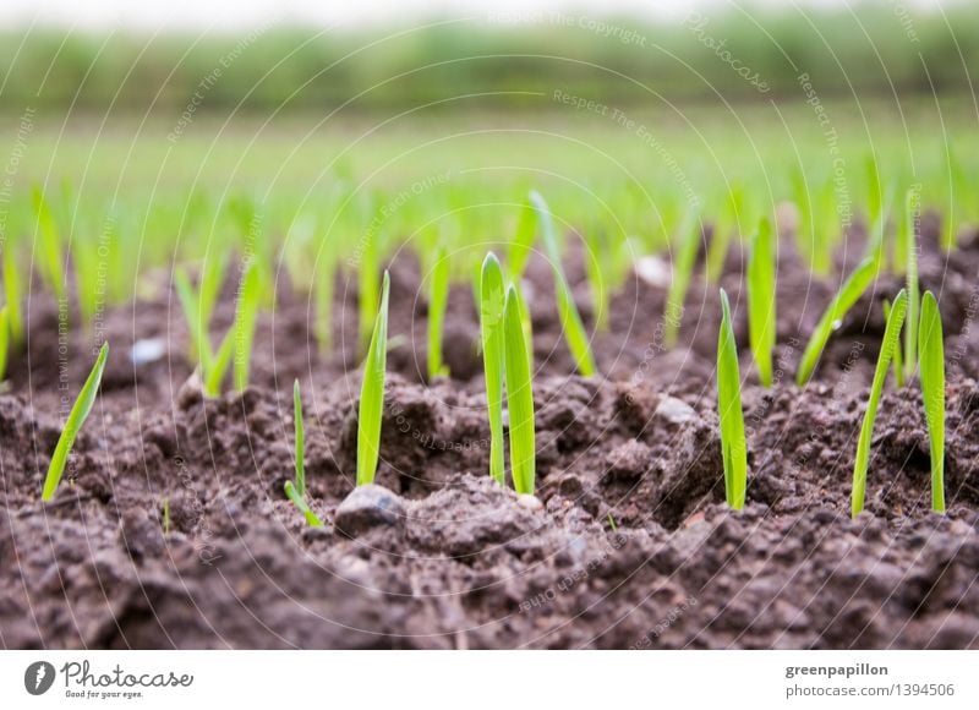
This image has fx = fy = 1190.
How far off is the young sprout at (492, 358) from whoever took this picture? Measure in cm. approximately 33.1 cm
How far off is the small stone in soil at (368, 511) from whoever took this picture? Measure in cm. approximately 31.5 cm
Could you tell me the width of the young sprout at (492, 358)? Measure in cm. approximately 0.5 cm
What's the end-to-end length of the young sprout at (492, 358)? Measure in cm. approximately 6.4 cm
